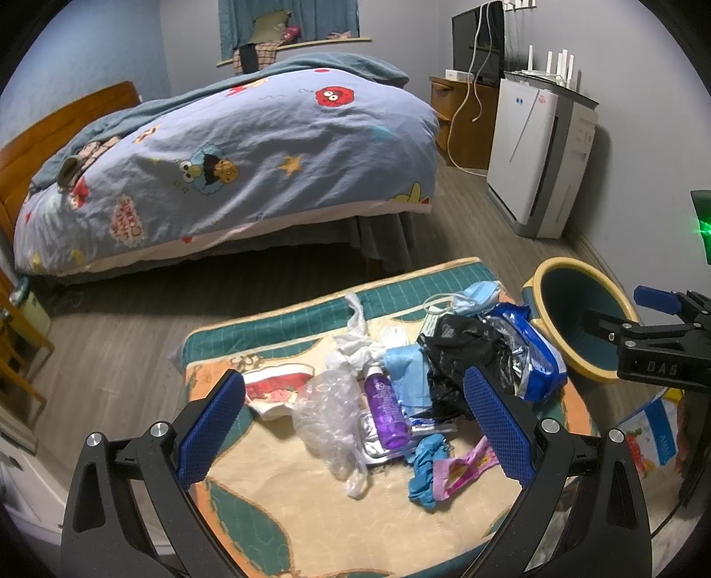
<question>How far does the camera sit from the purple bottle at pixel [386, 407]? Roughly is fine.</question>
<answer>~270 mm</answer>
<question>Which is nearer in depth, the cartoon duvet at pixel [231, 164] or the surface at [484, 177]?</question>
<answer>the cartoon duvet at pixel [231, 164]</answer>
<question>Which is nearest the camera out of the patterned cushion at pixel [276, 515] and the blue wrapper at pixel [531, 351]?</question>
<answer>the patterned cushion</answer>
